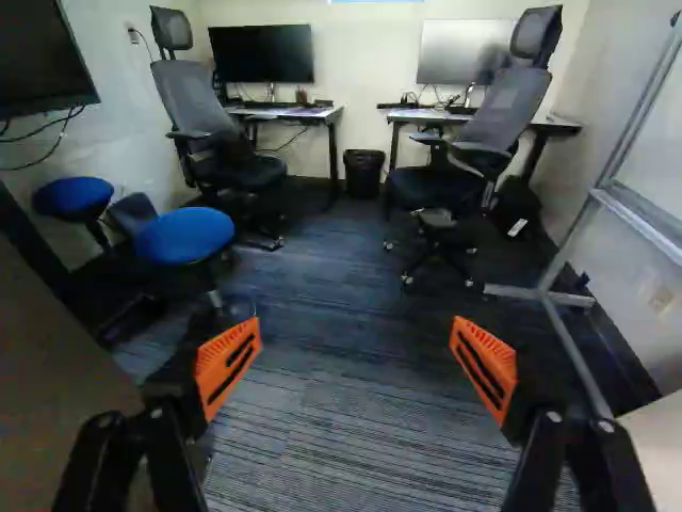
The camera depth at point 351,54 is 1.97 m.
Between point 292,43 and point 351,54, the distance is 0.45 m.
The camera's distance to point 259,287 comes out to 1.47 m.
Point 545,41 is at a depth of 0.99 m.
Of point 297,43 and point 337,280, the one nearer the lens is point 337,280.
